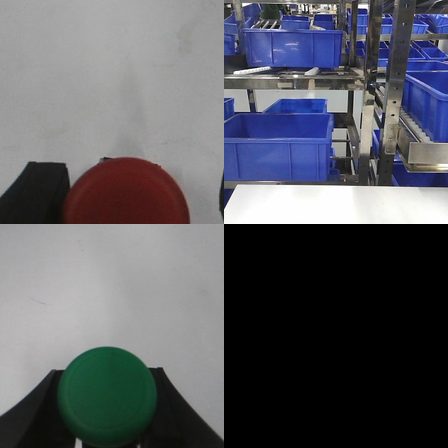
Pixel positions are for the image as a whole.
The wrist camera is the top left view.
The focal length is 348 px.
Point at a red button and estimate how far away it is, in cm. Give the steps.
Location: (125, 217)
Opposite edges: (62, 215), (189, 215)
Apparent size = 189 − 62 = 127 px
Physical size ≈ 3.7 cm
Distance from the camera = focal length × physical size / apparent size = 348 × 3.7 / 127 = 10.1 cm
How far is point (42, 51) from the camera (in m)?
0.186
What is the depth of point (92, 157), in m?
0.183
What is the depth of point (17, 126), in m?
0.181
